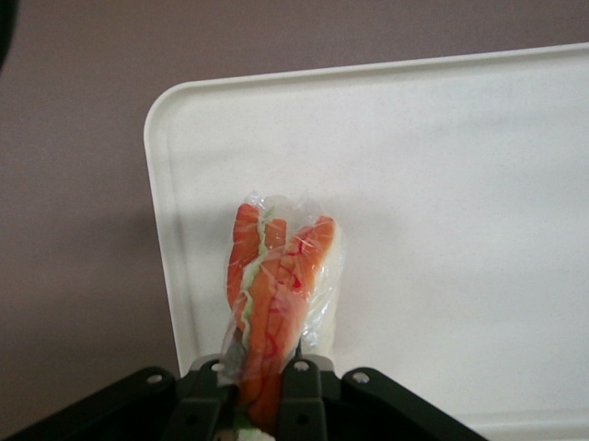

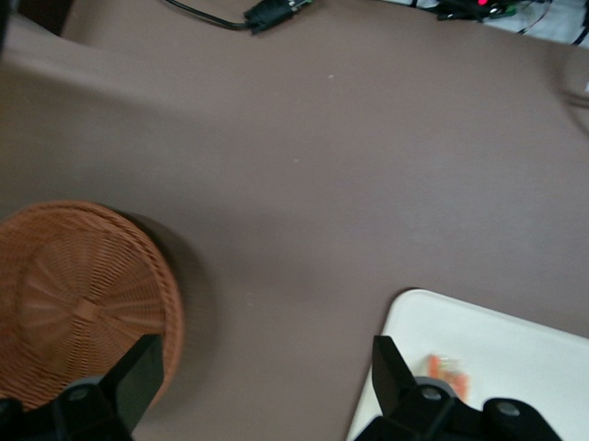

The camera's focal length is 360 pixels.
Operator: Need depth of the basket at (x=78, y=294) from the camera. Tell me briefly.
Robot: Approximately 0.475 metres.
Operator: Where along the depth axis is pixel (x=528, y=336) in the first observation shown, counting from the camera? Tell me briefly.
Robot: The camera is 0.250 metres from pixel (x=528, y=336) in the first observation shown.
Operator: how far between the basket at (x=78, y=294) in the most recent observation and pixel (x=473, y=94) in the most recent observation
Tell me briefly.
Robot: It comes to 0.569 metres.
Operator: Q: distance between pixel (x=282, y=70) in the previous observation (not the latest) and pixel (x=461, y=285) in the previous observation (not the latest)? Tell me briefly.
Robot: Roughly 0.188 metres.
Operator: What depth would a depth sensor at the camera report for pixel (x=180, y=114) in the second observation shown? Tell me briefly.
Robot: Roughly 0.468 metres from the viewpoint.
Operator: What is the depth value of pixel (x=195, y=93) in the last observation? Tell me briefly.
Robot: That's 0.465 metres.
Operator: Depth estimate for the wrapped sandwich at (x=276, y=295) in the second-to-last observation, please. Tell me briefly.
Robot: It's about 0.127 metres away.
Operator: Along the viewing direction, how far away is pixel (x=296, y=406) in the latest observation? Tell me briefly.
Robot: Looks like 0.472 metres.
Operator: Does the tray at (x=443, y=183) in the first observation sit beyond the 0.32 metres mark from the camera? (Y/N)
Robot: N
